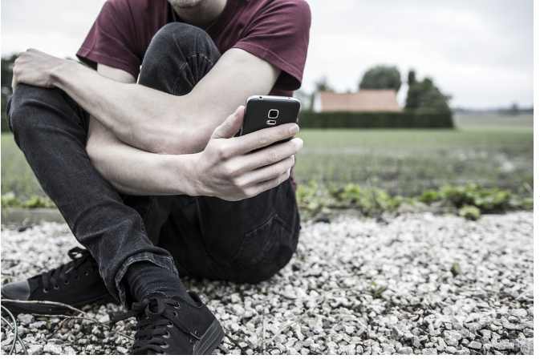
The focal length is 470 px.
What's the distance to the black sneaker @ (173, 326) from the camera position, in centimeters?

62.8

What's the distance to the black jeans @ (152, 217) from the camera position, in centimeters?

78.1

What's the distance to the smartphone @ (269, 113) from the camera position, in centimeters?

61.6

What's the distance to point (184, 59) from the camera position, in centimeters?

71.5

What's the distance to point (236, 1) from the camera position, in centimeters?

83.8

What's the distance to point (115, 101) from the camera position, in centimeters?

70.4

